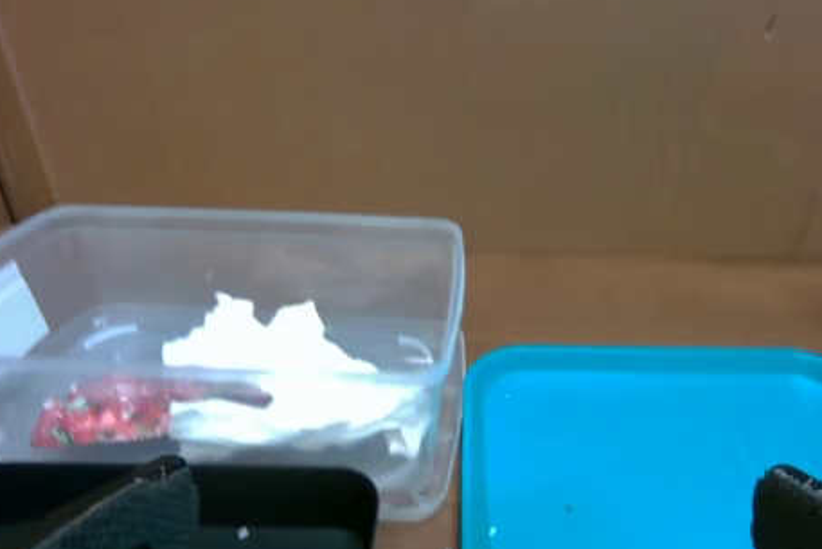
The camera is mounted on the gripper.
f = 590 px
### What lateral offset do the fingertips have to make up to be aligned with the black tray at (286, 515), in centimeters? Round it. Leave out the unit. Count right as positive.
-11

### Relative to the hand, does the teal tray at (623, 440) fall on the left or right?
right

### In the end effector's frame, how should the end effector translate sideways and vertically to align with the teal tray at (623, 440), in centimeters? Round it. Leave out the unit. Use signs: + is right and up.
(10, -20)

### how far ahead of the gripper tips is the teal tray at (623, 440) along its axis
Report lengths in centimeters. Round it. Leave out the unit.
24

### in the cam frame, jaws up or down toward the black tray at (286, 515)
down

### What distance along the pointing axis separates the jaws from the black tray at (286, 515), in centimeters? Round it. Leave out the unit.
16

